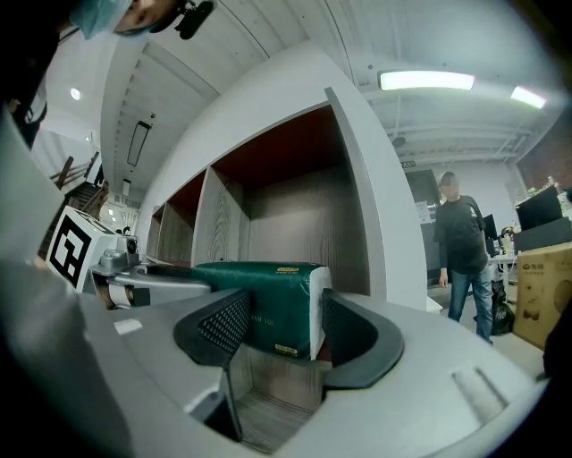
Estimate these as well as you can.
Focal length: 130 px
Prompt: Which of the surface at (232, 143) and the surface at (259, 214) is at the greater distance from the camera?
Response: The surface at (232, 143) is the farther one.

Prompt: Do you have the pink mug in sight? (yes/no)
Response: no

